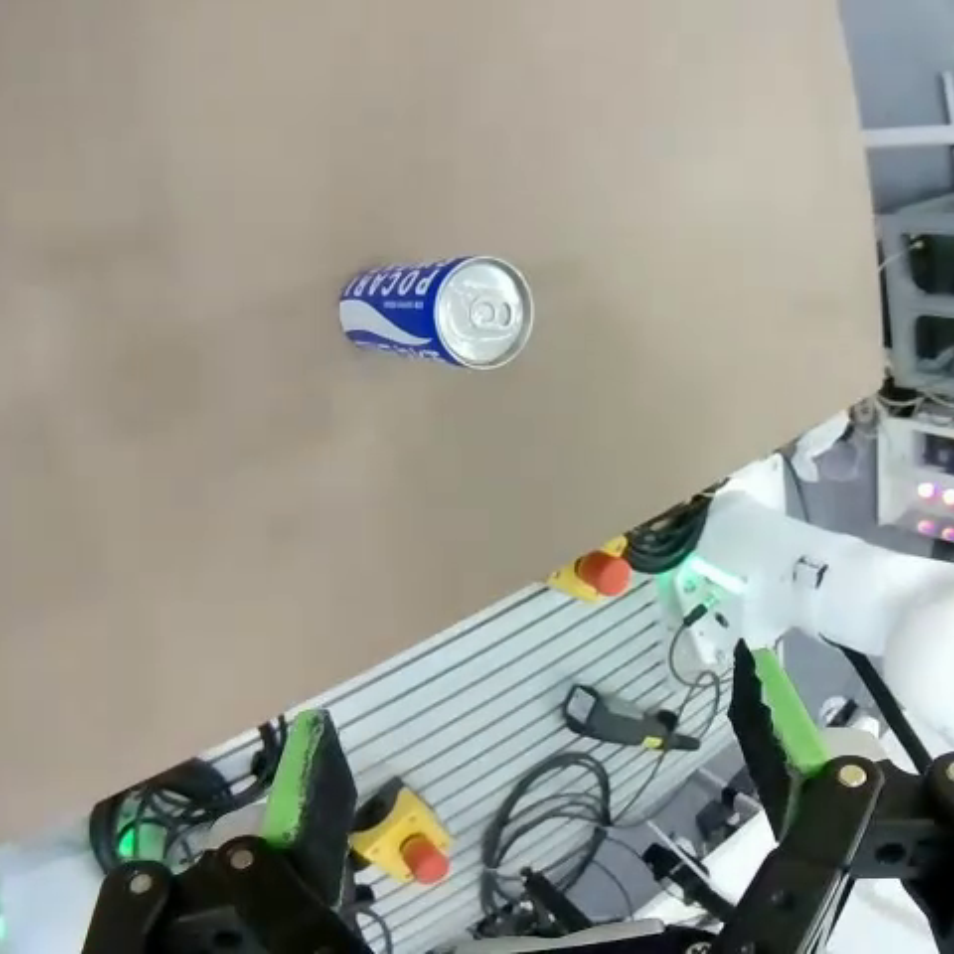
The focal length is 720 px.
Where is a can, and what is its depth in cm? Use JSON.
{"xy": [438, 313], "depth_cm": 30.8}
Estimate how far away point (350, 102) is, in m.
0.38
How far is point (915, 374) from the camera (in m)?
2.12
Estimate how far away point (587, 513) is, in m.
0.55
